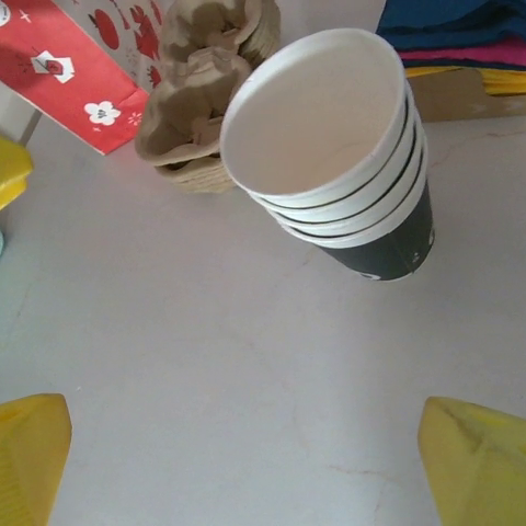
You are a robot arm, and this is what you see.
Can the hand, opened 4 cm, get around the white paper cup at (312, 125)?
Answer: No
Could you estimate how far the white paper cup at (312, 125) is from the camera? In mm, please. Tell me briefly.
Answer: The estimated depth of the white paper cup at (312, 125) from the camera is 197 mm.
